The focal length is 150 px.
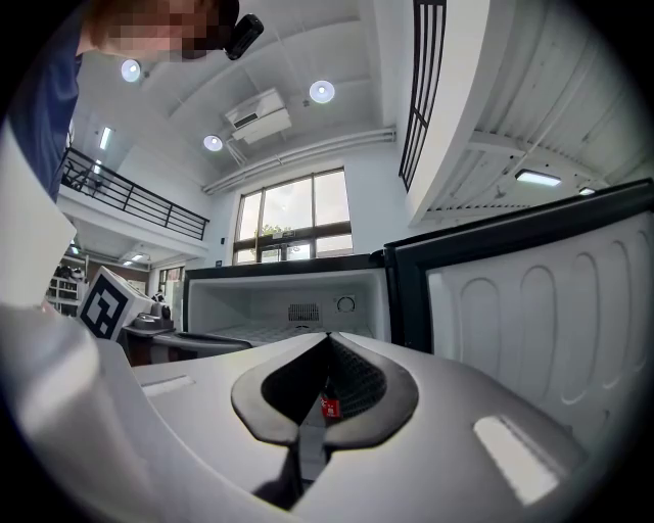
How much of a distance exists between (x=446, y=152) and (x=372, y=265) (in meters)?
1.807

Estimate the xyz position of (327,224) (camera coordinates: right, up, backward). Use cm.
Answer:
(-3.9, 81.7, -363.6)

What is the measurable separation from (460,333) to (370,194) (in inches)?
141.69

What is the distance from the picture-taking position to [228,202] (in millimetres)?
4464

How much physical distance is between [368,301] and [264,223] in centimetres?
451.8

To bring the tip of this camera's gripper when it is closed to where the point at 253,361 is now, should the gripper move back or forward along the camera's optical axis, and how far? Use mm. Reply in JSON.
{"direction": "back", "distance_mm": 47}

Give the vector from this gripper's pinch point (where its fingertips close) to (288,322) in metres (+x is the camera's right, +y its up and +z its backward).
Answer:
(-0.107, -0.127, -0.304)

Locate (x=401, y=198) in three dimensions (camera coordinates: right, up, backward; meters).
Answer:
(1.560, 1.297, -3.059)

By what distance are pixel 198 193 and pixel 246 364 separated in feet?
20.631

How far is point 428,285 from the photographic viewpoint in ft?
0.425

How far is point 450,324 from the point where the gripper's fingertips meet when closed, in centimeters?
11.8

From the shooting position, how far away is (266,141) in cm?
369.2

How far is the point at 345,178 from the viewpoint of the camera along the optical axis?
3.525 m

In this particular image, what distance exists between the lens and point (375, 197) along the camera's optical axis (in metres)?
3.230

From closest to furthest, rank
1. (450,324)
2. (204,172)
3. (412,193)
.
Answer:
(450,324), (412,193), (204,172)

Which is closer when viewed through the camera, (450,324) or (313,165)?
(450,324)

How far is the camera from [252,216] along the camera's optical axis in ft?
14.488

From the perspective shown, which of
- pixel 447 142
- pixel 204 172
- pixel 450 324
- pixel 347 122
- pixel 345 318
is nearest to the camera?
pixel 450 324

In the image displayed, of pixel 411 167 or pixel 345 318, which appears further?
pixel 411 167

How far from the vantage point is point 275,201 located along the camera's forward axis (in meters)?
4.283

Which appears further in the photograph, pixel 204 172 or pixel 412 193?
pixel 204 172

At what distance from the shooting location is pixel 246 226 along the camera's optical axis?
14.433ft

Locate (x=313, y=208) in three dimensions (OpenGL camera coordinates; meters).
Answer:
(-0.407, 1.266, -3.830)

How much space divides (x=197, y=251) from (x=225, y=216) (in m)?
1.428

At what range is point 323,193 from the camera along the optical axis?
3.858 meters

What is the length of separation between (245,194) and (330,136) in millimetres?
3328

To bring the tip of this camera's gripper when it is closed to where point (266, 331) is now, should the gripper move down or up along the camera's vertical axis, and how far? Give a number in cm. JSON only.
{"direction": "down", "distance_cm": 12.6}
